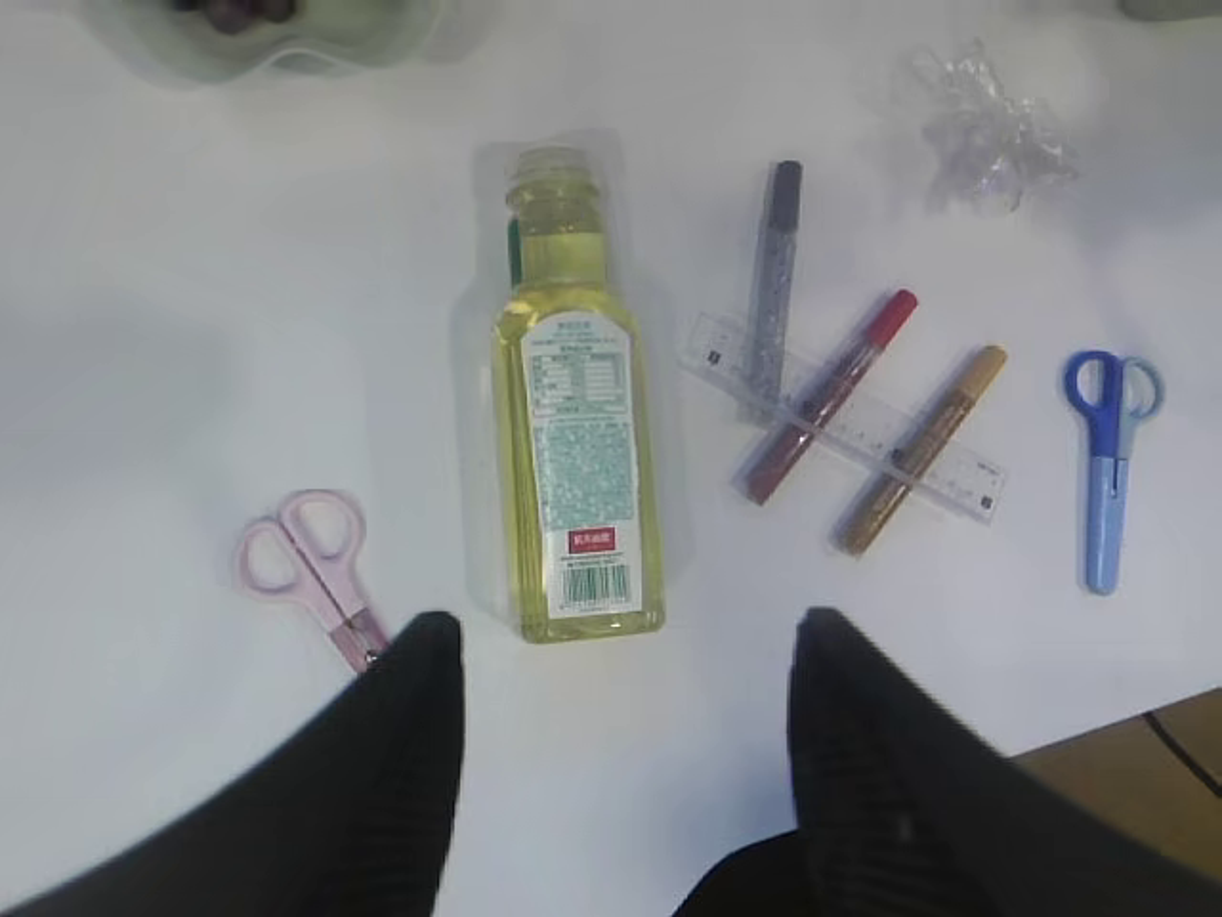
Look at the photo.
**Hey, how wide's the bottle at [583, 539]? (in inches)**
2.4 in

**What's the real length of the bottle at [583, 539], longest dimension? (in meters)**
0.201 m

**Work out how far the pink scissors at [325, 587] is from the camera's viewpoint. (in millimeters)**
394 mm

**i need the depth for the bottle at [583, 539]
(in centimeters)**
35.9 cm

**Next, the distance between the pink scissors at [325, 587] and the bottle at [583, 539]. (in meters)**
0.117 m

